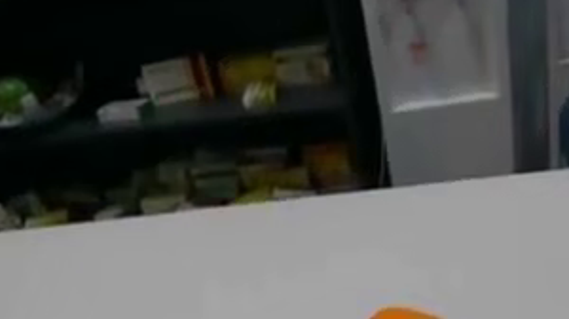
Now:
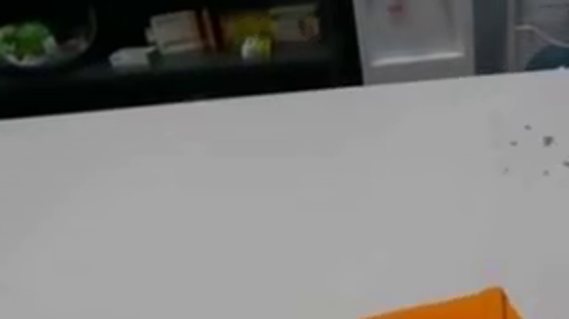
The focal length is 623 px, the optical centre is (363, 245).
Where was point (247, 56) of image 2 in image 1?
[249, 105]
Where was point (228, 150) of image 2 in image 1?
out of view
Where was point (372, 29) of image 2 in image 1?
[392, 71]
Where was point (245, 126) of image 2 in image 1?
[217, 266]
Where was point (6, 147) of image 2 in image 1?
out of view
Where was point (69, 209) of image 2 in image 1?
out of view
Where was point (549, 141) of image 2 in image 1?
out of view
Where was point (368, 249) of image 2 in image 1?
out of view
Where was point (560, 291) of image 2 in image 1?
out of view
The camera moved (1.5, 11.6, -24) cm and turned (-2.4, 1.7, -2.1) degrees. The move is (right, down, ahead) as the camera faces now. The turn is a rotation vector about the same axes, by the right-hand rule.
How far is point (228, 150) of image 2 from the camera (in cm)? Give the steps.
In image 1: out of view, so can't triangulate
Depth by eye ≈ 60.1 cm
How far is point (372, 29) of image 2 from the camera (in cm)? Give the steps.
In image 1: (392, 71)
Lens distortion: small
Without the rotation = (392, 71) rotated by (2.4, -1.7, 2.1) degrees = (381, 44)
Disparity in y = 44 − 29 = 15 px
Pixels from centre = 44 − 245 = -201 px
Depth = (focal length × move down − pixels from centre × move ahead) / disparity = (623 × 11.6 − (-201) × (-24)) / 15 = (7226.8 − 4824) / 15 = 2402.8 / 15 = 160.2 cm
